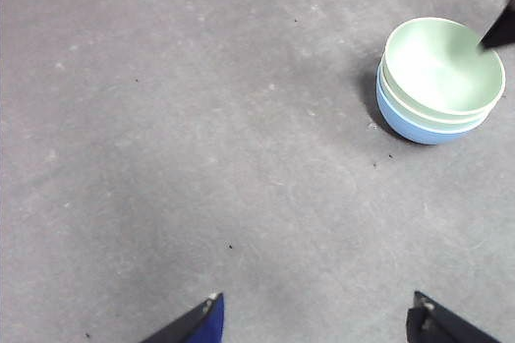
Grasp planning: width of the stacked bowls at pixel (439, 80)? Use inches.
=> Just about 5.4 inches.
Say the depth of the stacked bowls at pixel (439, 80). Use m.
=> I'd estimate 0.547 metres.
